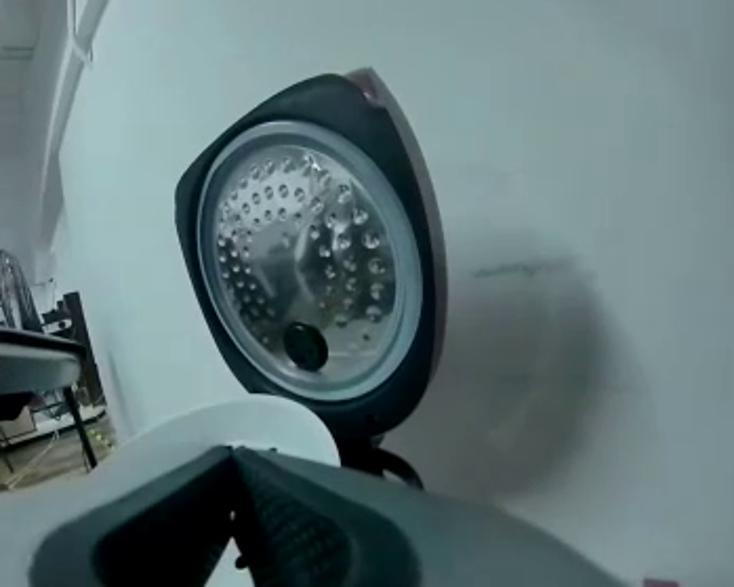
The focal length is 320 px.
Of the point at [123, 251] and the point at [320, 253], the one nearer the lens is the point at [320, 253].
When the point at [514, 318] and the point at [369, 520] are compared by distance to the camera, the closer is the point at [369, 520].
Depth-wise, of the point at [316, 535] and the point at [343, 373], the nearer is the point at [316, 535].
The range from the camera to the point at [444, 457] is 34.9 centimeters.
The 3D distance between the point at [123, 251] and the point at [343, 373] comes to 90.5 centimeters.
